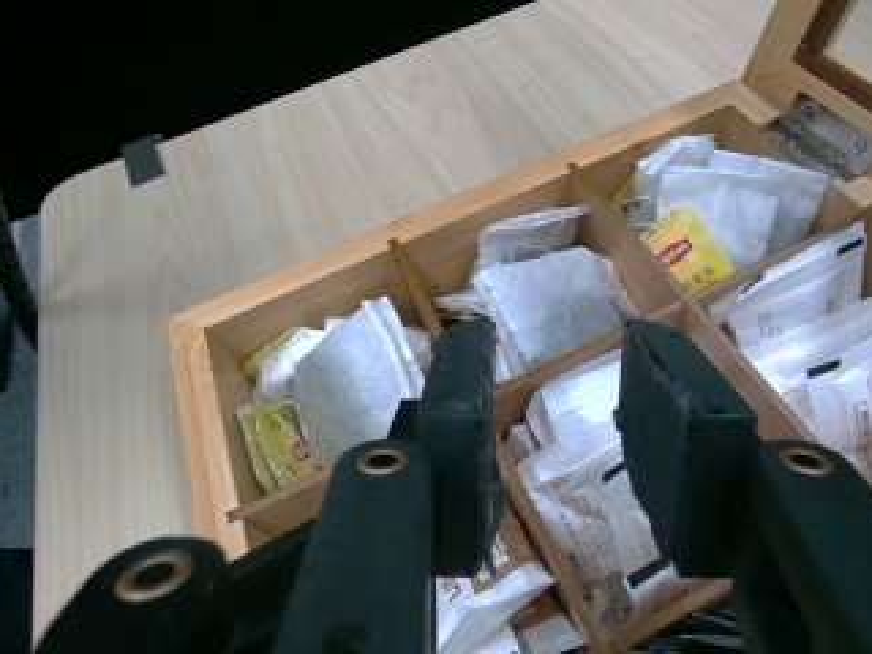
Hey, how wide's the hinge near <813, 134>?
18 mm.
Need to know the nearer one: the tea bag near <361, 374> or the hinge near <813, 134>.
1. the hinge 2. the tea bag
2
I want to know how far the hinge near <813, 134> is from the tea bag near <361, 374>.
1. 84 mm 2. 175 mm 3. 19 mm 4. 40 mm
2
